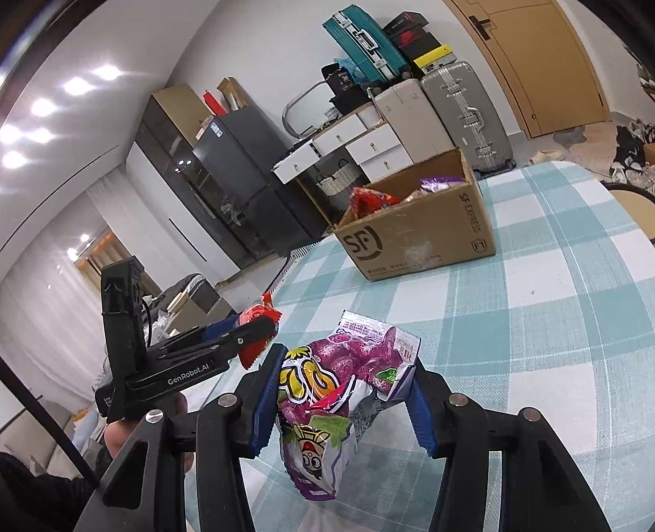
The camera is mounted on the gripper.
Query: depth check: the spot at pixel <426, 248> beyond the spot at pixel <386, 350>?
A: No
B: Yes
Result: B
Query: Tell me how far it is between the spot at pixel <166, 169> and the spot at pixel <160, 469>.
A: 220 centimeters
B: 375 centimeters
Result: B
Query: What's the as-the-crow-flies distance from the spot at pixel <322, 203> to the spot at pixel <372, 337>?
A: 242 centimeters
B: 115 centimeters
Result: A
Query: What's the distance from my viewpoint to the spot at pixel <233, 102>?
A: 767 centimeters
B: 425 centimeters
C: 1382 centimeters
D: 236 centimeters
Result: D
Query: the depth at the spot at pixel <160, 469>?
A: 18 centimeters
B: 4 centimeters
C: 7 centimeters
D: 11 centimeters
Result: B
